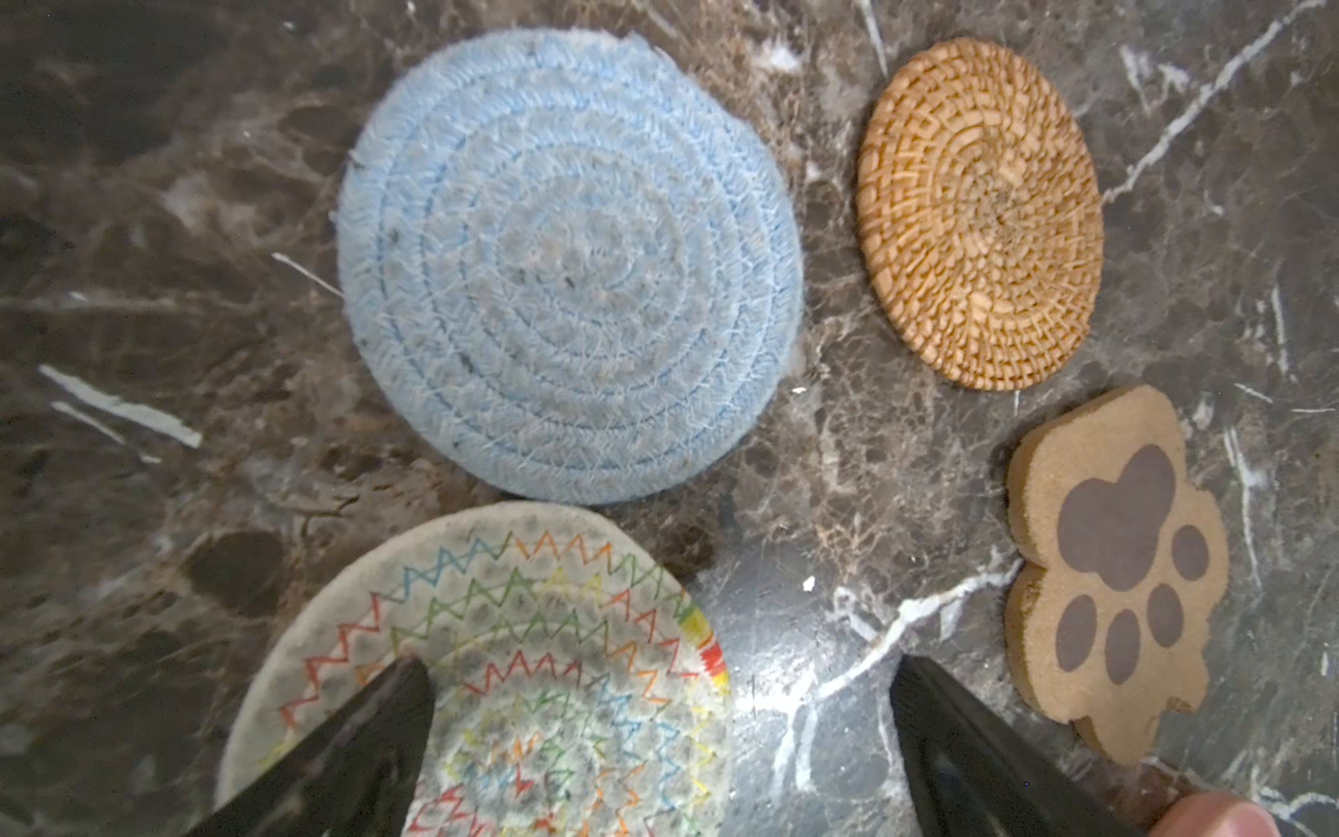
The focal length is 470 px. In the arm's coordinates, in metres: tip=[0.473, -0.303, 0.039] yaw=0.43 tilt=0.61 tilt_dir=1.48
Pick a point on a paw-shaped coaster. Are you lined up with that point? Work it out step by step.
Paw-shaped coaster: pixel (1118, 533)
Going straight down, the gripper lands at: (640, 649)
Offset right in the image ≈ 0.178 m
Offset up in the image ≈ 0.014 m
Image right, in the arm's axes = (cos(yaw), sin(yaw)) = (cos(0.43), sin(0.43)) = (0.909, 0.417)
Image up, in the arm's axes = (-sin(yaw), cos(yaw)) = (-0.417, 0.909)
Move = offset right · image right + offset up · image up = 0.178 · (0.909, 0.417) + 0.014 · (-0.417, 0.909) = (0.156, 0.087) m
Target = tip + move = (0.473, -0.303) + (0.156, 0.087) = (0.629, -0.216) m
Length of the move = √(0.156² + 0.087²) = 0.179 m
Lined up (within 0.02 m)? 0.179 ≥ 0.02, so no
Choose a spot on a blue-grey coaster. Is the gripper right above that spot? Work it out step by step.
Blue-grey coaster: pixel (574, 280)
Going straight down, the gripper lands at: (640, 649)
Offset right in the image ≈ -0.016 m
Offset up in the image ≈ 0.081 m
Image right, in the arm's axes = (cos(yaw), sin(yaw)) = (cos(0.43), sin(0.43)) = (0.909, 0.417)
Image up, in the arm's axes = (-sin(yaw), cos(yaw)) = (-0.417, 0.909)
Move = offset right · image right + offset up · image up = -0.016 · (0.909, 0.417) + 0.081 · (-0.417, 0.909) = (-0.048, 0.067) m
Target = tip + move = (0.473, -0.303) + (-0.048, 0.067) = (0.425, -0.236) m
Length of the move = √((-0.048)² + 0.067²) = 0.082 m
Lined up (within 0.02 m)? 0.082 ≥ 0.02, so no
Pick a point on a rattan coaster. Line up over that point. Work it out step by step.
Rattan coaster: pixel (978, 201)
Going straight down, the gripper lands at: (640, 649)
Offset right in the image ≈ 0.114 m
Offset up in the image ≈ 0.118 m
Image right, in the arm's axes = (cos(yaw), sin(yaw)) = (cos(0.43), sin(0.43)) = (0.909, 0.417)
Image up, in the arm's axes = (-sin(yaw), cos(yaw)) = (-0.417, 0.909)
Move = offset right · image right + offset up · image up = 0.114 · (0.909, 0.417) + 0.118 · (-0.417, 0.909) = (0.054, 0.155) m
Target = tip + move = (0.473, -0.303) + (0.054, 0.155) = (0.527, -0.148) m
Length of the move = √(0.054² + 0.155²) = 0.164 m
Lined up already (within 0.02 m)? 0.164 ≥ 0.02, so no
